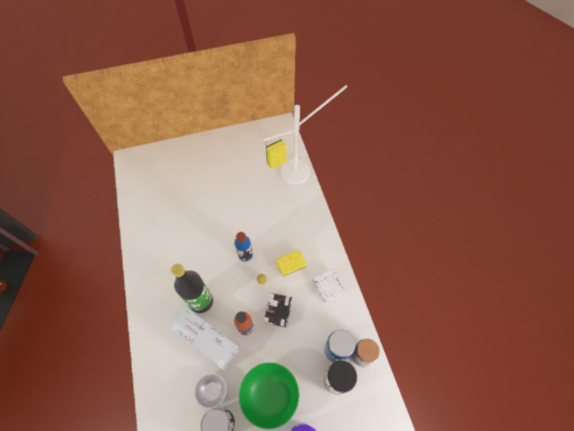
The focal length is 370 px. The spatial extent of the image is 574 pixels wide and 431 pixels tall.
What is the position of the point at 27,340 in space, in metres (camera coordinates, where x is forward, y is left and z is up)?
(1.970, 1.364, -0.657)

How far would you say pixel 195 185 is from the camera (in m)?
1.400

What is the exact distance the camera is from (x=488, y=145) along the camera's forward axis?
8.432ft

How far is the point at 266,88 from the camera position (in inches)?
55.78

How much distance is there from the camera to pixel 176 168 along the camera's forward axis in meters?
1.436

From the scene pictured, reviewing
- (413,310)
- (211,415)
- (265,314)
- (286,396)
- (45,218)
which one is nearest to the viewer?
(211,415)

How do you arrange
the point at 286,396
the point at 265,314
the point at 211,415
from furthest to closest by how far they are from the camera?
the point at 265,314 > the point at 286,396 > the point at 211,415

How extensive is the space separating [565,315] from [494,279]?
0.388 m

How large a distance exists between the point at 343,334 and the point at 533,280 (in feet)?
5.435

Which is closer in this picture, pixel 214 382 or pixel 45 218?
pixel 214 382

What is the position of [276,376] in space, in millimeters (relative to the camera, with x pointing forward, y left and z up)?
(1082, 30, -464)

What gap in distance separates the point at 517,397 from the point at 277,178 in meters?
1.618

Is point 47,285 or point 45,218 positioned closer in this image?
point 47,285

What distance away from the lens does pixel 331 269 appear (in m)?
1.216

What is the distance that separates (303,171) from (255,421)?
2.743ft

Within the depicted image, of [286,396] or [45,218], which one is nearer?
[286,396]

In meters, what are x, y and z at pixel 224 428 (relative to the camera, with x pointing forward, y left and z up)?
(0.935, 0.155, -0.531)

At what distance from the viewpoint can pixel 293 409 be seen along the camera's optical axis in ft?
3.321

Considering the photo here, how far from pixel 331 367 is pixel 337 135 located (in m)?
1.914

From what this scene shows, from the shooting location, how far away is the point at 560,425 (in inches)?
70.44

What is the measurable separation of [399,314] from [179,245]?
130.6 centimetres

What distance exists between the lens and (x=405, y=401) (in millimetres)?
1836

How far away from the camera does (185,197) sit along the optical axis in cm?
137.5
